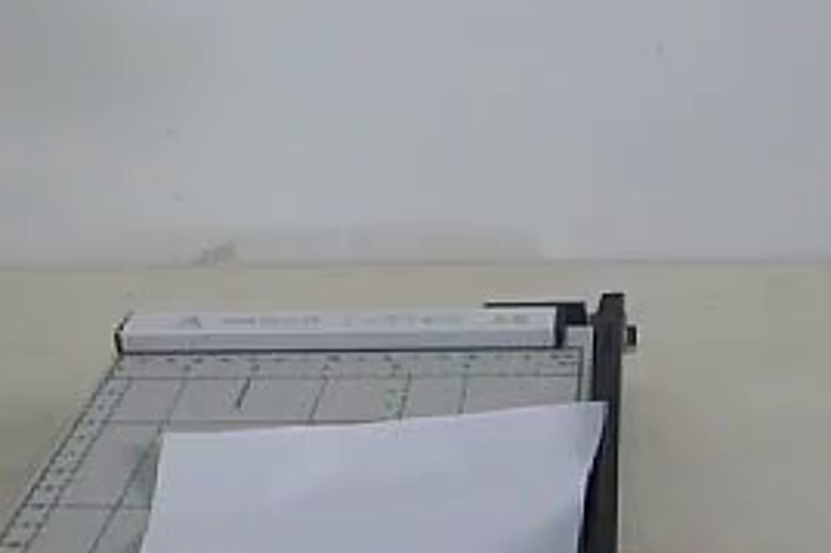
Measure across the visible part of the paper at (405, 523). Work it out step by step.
Real size ≈ 13.1 cm
Edge pixels: (142, 543), (582, 510)
Apparent size = √((582 − 142)² + (543 − 510)²) = 441 px
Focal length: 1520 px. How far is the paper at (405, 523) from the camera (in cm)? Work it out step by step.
Distance = focal length × real size ÷ apparent size = 1520 × 13.1 ÷ 441 = 45.2 cm
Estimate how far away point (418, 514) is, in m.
0.459
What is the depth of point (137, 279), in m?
0.720
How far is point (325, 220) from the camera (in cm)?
71.3
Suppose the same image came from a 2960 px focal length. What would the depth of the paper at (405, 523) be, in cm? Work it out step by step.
Distance = focal length × real size ÷ apparent size = 2960 × 13.1 ÷ 441 = 87.9 cm
